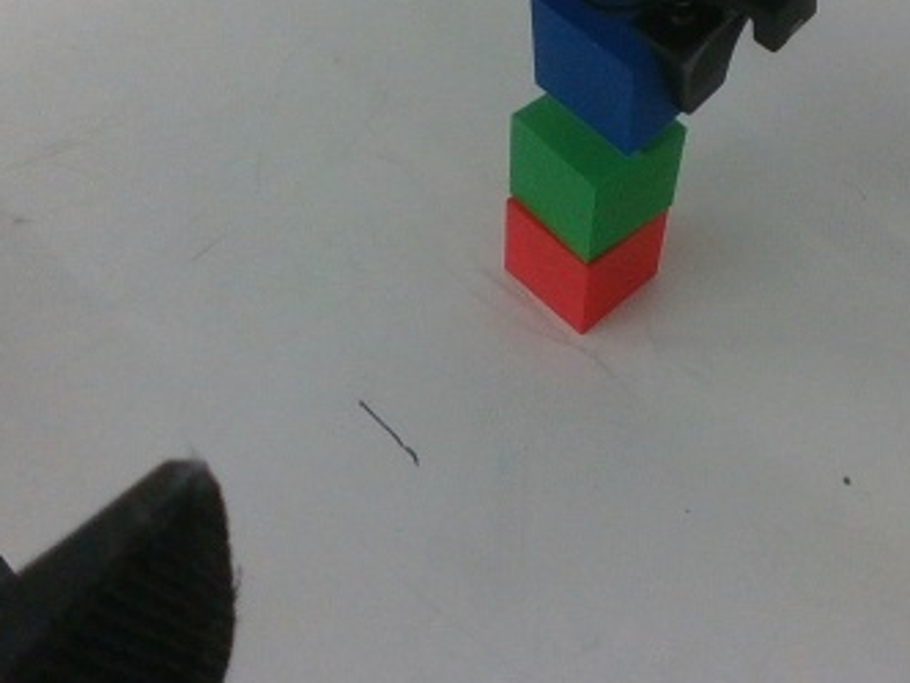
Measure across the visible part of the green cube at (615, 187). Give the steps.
Real size ≈ 6.8 cm
Edge pixels: (512, 167), (673, 199)
Size in the image = sqrt((673 - 512)^2 + (199 - 167)^2) = 164 px
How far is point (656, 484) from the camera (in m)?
0.506
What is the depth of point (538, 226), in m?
0.515
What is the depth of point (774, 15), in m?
0.349
